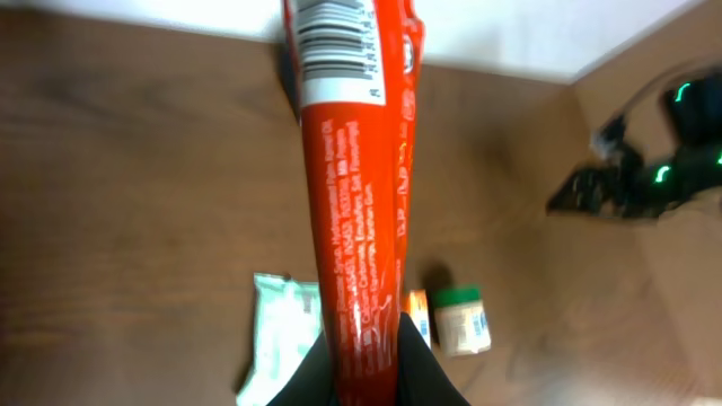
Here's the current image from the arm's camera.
> From the camera, which is not to the left of the other, the green-lidded jar or the barcode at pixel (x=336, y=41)?
Options: the barcode | the green-lidded jar
the green-lidded jar
> If this photo were turned upside down, which would then appear lower in it: the barcode or the green-lidded jar?
Options: the barcode | the green-lidded jar
the barcode
> Suppose the picture is reflected across a vertical line. Would the pale green packet at pixel (x=287, y=332) then sit to the right or left of the green-lidded jar?
Options: left | right
right
> If you crop this photo a little at a time from the top edge, which of the green-lidded jar or the barcode gets cut off first?
Options: the barcode | the green-lidded jar
the barcode
> In a camera frame with z pointing forward, is the z-offset from the pale green packet at pixel (x=287, y=332) to the barcode negative or positive?
Options: positive | negative
negative
